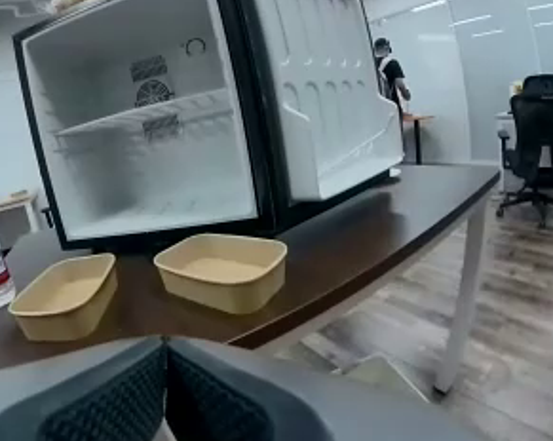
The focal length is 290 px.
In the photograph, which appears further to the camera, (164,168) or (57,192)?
(164,168)

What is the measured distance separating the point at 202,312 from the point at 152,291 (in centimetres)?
9.5

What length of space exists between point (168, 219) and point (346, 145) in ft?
1.243

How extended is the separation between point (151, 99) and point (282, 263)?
50.6 cm

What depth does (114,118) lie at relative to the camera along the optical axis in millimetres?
446

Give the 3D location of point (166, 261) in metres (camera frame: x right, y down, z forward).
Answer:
(-0.154, 0.061, 0.388)

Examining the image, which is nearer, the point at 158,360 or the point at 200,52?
the point at 158,360

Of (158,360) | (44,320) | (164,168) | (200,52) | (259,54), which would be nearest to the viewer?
(158,360)

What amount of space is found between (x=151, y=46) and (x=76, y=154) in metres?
0.315

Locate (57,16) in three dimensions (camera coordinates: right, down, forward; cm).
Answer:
(-36.4, -37.9, 33.8)

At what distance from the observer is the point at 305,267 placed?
41.6 cm

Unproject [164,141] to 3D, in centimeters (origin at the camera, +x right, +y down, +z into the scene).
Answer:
(-26.1, -19.2, 63.4)

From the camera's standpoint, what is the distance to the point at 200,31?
0.558 metres

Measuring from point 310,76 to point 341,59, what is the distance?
11.8 cm

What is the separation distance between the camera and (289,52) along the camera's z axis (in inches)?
17.57

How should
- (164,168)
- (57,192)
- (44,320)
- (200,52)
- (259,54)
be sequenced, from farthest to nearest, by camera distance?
(164,168) > (200,52) > (57,192) > (259,54) > (44,320)

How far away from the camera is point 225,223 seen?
0.491m

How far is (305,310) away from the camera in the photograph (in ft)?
1.097

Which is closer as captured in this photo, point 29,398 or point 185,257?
point 29,398

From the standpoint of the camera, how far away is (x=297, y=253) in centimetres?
45.6

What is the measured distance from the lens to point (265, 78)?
1.296 ft

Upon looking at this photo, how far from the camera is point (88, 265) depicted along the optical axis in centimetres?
39.1

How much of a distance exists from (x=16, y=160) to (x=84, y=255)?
3.201 m
